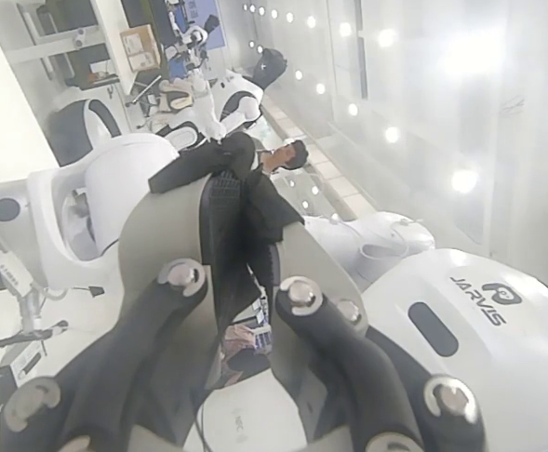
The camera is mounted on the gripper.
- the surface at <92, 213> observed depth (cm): 27.2
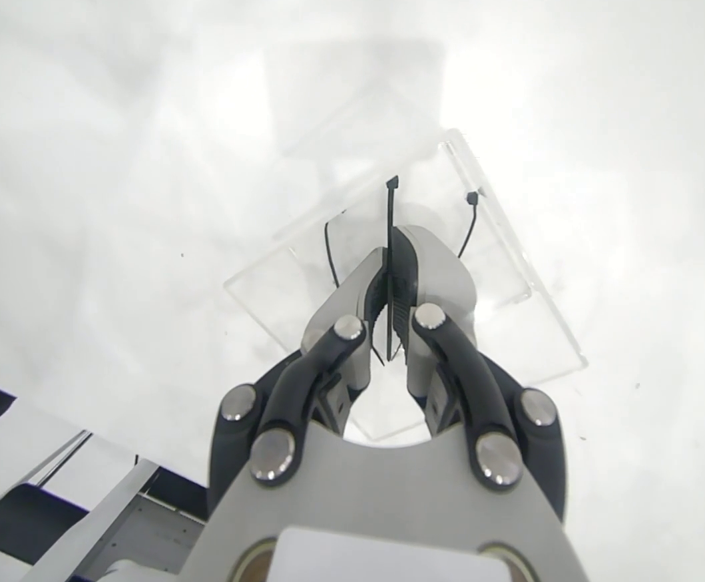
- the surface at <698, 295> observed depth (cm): 11.8
